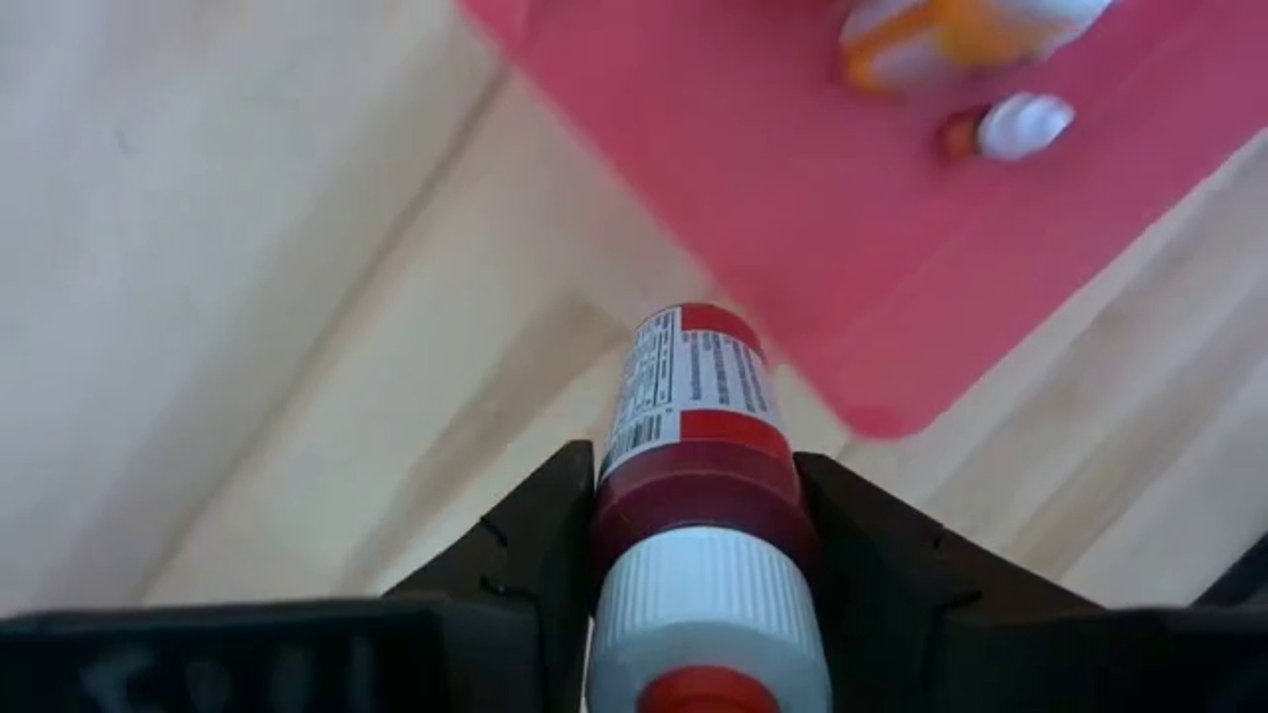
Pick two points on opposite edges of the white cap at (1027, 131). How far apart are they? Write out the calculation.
Real span ≈ 2.0 cm
Edge pixels: (1010, 97), (1038, 152)
Apparent span = √((1038 − 1010)² + (152 − 97)²) = 62 px
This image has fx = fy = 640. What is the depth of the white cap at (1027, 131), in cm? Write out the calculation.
Distance from the camera = focal length × real span ÷ apparent span = 640 × 2.0 ÷ 62 = 20.6 cm
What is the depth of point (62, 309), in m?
0.232
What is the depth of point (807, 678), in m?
0.064
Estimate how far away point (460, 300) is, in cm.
25.1
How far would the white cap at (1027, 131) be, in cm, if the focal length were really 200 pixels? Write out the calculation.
Distance from the camera = focal length × real span ÷ apparent span = 200 × 2.0 ÷ 62 = 6.5 cm
